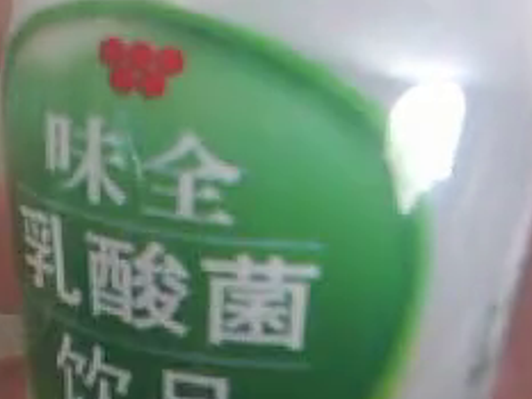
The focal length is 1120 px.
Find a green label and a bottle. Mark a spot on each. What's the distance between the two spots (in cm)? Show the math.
Green label: at (222, 249), depth ≈ 10.1 cm
Bottle: at (284, 71), depth ≈ 9.6 cm
Difference in the image plane ≈ 1.6 cm
Depth difference = 10.1 - 9.6 = 0.5 cm
Total distance = √(difference in the image plane² + depth difference²) = √(1.6² + 0.5²) = 1.7 cm
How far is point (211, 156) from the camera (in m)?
0.10
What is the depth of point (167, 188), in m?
0.10
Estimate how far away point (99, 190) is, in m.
0.10
